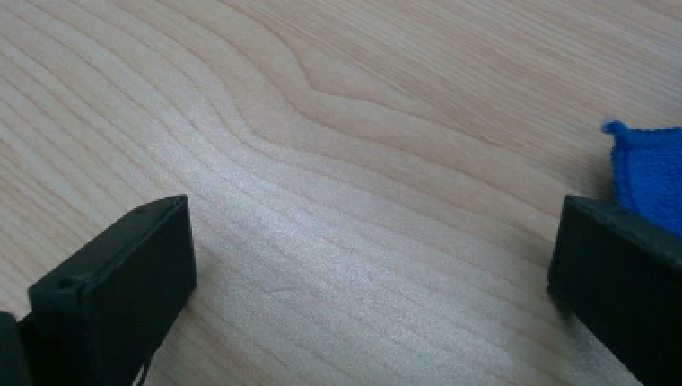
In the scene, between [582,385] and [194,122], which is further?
[194,122]

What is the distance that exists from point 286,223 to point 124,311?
4.8 cm

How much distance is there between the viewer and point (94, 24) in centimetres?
13.9

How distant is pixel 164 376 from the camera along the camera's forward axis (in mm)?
89

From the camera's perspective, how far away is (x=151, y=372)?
0.089m

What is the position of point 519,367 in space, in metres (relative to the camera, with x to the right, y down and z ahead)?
(0.041, 0.040, 0.090)

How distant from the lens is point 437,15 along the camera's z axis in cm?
14.1

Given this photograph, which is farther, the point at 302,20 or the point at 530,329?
the point at 302,20

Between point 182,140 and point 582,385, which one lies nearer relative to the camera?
point 582,385

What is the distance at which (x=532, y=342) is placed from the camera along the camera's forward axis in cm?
9.2

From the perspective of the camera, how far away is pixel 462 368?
90 mm

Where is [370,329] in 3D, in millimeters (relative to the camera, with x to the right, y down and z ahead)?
(7, 32, 93)

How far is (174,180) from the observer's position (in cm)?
11.1

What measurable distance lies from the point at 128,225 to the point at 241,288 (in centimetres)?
3.5

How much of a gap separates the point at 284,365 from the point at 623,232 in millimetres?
74

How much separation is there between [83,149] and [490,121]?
0.124 m

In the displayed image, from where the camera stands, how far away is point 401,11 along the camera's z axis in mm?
142
